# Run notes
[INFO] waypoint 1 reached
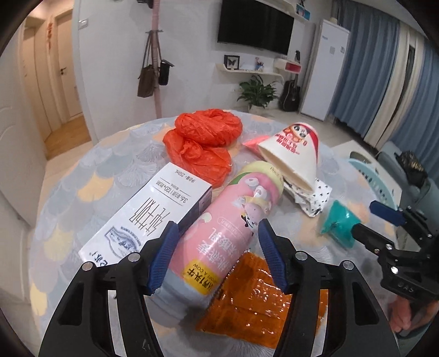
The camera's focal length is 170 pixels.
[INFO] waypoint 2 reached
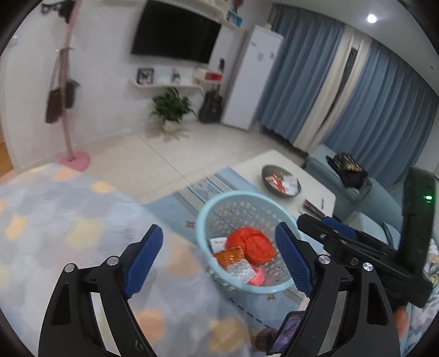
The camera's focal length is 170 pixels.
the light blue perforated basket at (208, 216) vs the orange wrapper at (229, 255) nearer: the light blue perforated basket
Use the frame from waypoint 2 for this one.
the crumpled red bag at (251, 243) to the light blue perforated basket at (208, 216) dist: 15.8 cm
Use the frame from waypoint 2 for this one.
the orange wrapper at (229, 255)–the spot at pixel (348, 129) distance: 257.5 cm
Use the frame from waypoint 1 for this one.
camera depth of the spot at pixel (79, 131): 160.2 cm
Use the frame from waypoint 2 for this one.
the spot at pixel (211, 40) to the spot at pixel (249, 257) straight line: 223.1 cm
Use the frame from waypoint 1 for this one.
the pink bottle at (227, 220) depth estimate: 12.2 cm
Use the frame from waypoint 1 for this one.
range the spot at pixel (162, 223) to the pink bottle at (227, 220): 5.3 cm
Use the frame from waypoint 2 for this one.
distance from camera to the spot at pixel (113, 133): 149.7 cm
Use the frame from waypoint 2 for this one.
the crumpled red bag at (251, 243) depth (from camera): 43.3 cm
